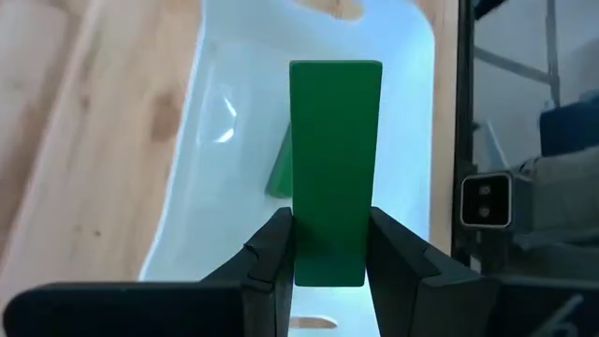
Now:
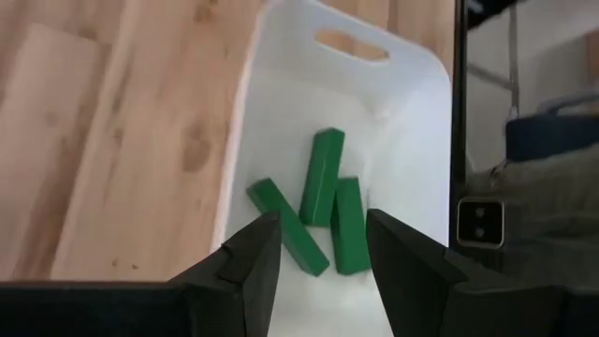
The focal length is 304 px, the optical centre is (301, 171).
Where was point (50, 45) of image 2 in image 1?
[19, 14]
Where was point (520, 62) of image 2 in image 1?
[560, 53]
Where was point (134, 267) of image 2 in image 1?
[97, 233]
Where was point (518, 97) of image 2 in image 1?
[558, 92]
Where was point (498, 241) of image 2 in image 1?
[504, 222]
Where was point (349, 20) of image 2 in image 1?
out of view
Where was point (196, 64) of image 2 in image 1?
[168, 33]
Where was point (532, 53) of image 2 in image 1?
[574, 44]
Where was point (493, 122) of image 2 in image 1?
[529, 118]
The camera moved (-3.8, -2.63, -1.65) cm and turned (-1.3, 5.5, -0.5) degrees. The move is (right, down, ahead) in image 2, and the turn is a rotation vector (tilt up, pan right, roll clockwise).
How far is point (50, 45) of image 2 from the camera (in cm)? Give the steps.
In image 1: (19, 14)
Lens distortion: small
Without the rotation = (19, 14) rotated by (1.3, -5.5, 0.5) degrees = (-44, -15)
Shift in x = -44 - 50 = -94 px
Pixels from centre = -44 - 301 = -345 px
Depth = (focal length * move right - pixels from centre * move ahead) / shift = (304 * (-3.8) - (-345) * (-1.65)) / (-94) = (-1155.2 - 569.25) / (-94) = -1724.45 / (-94) = 18.3 cm
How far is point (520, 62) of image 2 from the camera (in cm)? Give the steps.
In image 1: (560, 53)
Lens distortion: small
Without the rotation = (560, 53) rotated by (1.3, -5.5, 0.5) degrees = (516, 56)
Shift in y = 56 - 62 = -6 px, too small to triangulate
Depth by eye: about 185.3 cm
